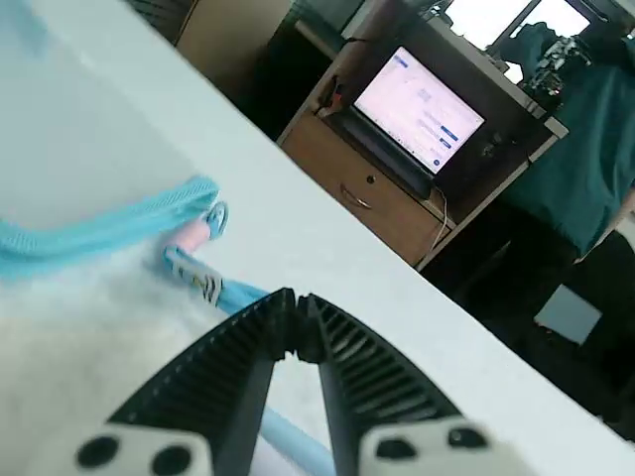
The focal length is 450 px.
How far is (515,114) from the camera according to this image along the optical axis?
1.301 metres

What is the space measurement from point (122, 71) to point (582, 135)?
4.156 ft

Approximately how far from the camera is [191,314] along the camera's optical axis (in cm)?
23.1

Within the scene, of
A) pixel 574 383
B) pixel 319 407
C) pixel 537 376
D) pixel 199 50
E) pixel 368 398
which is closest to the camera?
pixel 368 398

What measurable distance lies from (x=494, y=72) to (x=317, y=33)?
677 millimetres

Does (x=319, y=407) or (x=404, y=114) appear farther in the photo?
(x=404, y=114)

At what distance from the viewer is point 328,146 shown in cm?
122.0

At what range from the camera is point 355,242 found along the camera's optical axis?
423mm

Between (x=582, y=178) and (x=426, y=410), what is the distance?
1.428 meters

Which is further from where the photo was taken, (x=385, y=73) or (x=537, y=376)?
(x=385, y=73)

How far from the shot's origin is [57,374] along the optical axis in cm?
16.7

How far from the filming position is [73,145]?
0.270m

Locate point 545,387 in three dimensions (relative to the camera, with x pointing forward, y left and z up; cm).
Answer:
(43.5, -21.2, -14.5)

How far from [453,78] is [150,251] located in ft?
4.096

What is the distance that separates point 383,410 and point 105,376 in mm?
135

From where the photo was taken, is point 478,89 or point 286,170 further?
point 478,89

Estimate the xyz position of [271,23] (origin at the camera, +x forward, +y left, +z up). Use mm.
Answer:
(1322, 163, 633)

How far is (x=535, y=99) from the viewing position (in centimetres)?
116.0

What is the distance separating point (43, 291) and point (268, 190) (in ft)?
0.730

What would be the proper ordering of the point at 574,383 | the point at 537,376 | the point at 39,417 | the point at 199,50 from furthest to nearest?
1. the point at 574,383
2. the point at 199,50
3. the point at 537,376
4. the point at 39,417

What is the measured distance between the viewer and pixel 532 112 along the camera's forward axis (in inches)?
46.10

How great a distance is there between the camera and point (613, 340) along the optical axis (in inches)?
73.10

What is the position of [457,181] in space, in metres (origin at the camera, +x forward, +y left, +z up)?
(1.419, -0.416, 0.177)
